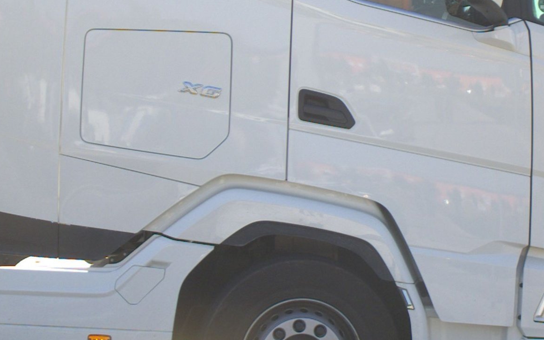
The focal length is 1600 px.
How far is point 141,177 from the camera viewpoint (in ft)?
24.9

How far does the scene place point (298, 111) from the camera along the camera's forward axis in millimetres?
7544

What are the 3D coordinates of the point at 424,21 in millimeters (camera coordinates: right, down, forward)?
(714, -692, 7526)

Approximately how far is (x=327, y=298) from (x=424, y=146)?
1164mm

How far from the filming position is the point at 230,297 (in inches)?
298

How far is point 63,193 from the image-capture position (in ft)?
25.2

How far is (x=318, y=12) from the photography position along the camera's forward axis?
7666mm

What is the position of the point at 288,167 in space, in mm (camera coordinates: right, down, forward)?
(78, -12, 7555)

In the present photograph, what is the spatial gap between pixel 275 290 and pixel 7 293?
1277 mm

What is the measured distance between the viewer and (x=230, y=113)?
7.59 m

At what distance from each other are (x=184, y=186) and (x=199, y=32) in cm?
75

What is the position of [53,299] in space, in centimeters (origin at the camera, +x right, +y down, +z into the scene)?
(-104, 61, 765)

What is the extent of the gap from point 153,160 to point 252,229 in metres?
0.57

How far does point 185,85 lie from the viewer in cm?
757

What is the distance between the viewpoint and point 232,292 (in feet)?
24.8

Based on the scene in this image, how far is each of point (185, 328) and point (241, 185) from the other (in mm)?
730

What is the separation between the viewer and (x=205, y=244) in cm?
848

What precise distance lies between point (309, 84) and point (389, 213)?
0.71 m
